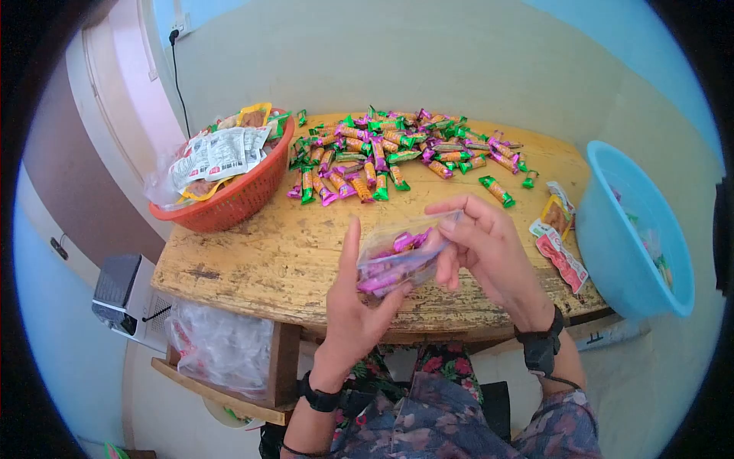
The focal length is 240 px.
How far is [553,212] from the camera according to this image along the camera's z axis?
41.3 centimetres

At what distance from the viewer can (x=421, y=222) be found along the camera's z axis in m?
0.242

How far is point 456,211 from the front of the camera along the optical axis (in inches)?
9.36

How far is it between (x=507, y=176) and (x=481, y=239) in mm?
400

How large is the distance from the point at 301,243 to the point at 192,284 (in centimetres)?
24.6

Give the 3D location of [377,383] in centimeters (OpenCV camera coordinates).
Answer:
(0.7, 34.4, 47.9)

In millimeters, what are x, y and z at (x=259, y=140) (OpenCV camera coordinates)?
(-218, -182, 380)

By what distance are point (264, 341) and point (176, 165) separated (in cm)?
41.2

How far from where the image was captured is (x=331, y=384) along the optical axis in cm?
24.5

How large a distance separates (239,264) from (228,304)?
0.254 ft

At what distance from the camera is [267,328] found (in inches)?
15.11

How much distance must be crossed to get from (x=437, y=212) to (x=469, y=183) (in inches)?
11.52

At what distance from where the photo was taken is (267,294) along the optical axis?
1.117ft

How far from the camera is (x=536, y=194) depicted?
47.5 cm

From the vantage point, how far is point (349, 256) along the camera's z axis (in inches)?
9.52

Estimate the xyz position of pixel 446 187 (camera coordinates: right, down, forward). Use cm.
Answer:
(15.1, -10.4, 47.1)

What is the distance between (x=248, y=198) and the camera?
0.374 metres
